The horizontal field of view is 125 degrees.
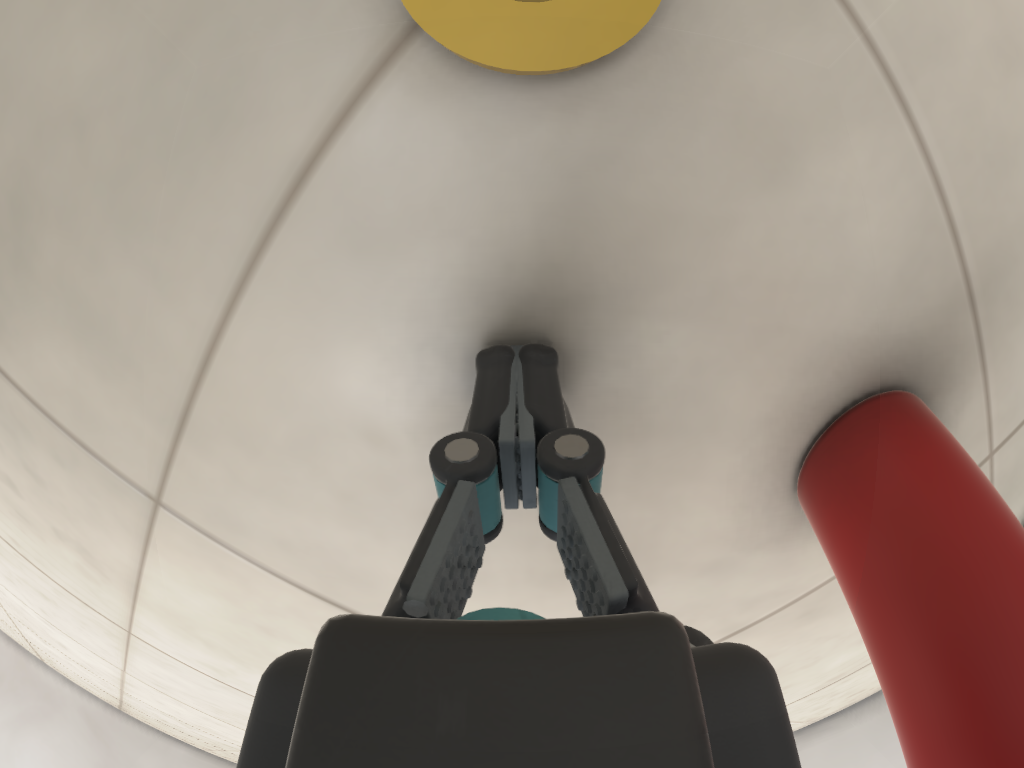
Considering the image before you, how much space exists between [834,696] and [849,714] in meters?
0.195

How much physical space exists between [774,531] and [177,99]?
0.293 m

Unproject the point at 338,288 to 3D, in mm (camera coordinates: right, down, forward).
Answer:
(-51, -28, 130)

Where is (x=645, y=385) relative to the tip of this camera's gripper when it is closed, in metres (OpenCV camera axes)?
(0.042, -0.005, 0.013)

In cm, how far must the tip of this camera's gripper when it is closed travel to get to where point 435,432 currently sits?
3.9

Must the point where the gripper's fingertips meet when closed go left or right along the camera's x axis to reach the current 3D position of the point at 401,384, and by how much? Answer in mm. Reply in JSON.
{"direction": "left", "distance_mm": 38}

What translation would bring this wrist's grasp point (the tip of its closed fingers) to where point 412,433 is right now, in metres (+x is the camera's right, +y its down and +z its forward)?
(-0.037, 0.012, 0.025)

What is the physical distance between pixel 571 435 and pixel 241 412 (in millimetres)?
128

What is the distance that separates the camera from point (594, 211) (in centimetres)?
11.8

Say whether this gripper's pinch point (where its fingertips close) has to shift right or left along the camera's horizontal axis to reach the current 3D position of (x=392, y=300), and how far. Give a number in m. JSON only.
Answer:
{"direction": "left", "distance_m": 0.037}

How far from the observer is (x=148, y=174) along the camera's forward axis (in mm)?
105

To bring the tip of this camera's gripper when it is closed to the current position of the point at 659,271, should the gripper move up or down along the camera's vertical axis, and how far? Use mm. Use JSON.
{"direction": "up", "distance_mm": 38}

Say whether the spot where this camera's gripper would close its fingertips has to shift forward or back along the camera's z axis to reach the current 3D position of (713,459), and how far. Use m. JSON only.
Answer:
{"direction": "forward", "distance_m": 0.032}

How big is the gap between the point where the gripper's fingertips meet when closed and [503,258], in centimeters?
4.2

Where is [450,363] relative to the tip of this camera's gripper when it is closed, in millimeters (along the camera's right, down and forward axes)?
(-21, -12, 9)

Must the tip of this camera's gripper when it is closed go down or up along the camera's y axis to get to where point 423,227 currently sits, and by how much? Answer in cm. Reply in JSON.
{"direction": "up", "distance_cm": 4.8}

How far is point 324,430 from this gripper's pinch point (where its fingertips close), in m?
0.075

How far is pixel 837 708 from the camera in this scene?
0.516m

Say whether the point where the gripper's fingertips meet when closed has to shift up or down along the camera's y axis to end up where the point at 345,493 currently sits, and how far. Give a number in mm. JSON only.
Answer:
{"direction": "down", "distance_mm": 39}

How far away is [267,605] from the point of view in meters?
0.246
